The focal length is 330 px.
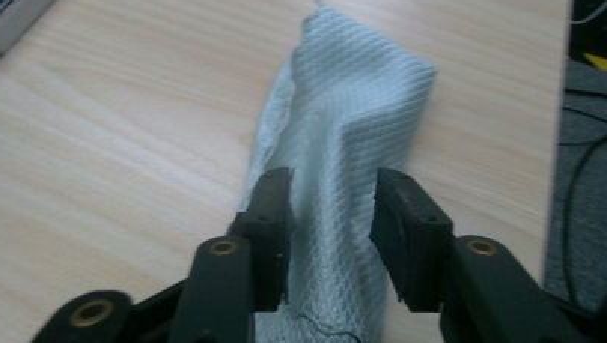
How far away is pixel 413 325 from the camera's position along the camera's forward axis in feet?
0.381

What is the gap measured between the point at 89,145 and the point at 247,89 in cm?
7.0

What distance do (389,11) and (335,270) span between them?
141 mm

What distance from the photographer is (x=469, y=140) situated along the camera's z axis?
0.474ft

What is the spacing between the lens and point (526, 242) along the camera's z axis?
5.08 inches

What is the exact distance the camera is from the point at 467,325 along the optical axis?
0.062m

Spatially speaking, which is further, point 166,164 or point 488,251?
point 166,164

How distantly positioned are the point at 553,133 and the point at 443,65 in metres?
0.058

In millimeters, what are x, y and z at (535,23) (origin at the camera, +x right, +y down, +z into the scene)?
(122, -78, 171)

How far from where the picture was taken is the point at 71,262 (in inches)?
4.67

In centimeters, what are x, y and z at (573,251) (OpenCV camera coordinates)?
(64.5, 19.3, 78.0)

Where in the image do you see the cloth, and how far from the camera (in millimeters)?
(353, 104), 121 millimeters

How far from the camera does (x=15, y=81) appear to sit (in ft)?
0.475

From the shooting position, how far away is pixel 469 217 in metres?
0.132

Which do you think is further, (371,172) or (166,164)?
(166,164)

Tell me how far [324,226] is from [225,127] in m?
0.071

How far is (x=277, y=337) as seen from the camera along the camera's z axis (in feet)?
0.292

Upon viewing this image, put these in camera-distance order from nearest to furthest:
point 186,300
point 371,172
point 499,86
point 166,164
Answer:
point 186,300 → point 371,172 → point 166,164 → point 499,86
